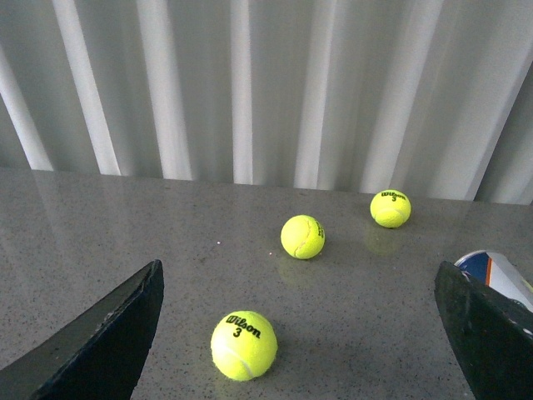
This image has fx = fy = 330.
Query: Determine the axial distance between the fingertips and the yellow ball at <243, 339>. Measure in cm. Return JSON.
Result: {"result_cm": 13.6}
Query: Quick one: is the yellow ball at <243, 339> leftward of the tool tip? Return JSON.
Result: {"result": true}
